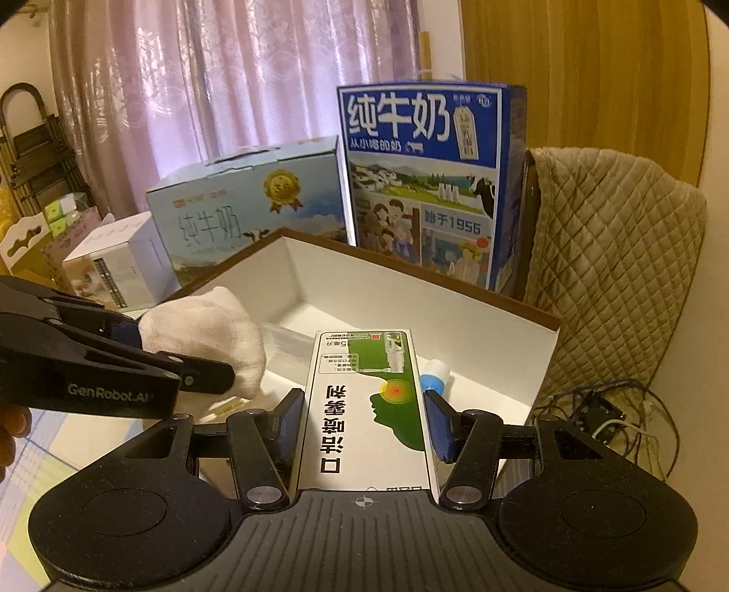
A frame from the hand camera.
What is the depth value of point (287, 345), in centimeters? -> 40.6
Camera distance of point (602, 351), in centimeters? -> 55.9
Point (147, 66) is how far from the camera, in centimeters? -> 95.4
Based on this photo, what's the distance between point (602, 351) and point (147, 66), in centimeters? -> 187.3
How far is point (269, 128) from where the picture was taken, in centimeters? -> 119.7
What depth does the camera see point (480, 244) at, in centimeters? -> 38.7
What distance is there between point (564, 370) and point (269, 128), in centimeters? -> 131.6
